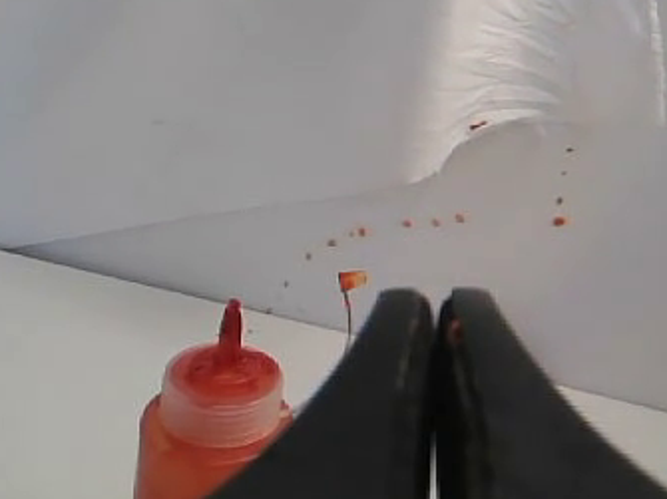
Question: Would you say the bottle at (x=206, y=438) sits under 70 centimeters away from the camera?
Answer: Yes.

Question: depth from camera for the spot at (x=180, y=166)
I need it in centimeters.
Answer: 83.9 centimeters.

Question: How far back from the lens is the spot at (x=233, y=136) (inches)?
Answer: 31.9 inches.

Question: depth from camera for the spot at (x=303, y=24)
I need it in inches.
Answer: 29.2 inches.

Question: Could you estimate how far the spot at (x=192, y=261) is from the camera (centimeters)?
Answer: 87.7 centimeters.

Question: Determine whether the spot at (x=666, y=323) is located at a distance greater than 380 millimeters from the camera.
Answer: Yes.

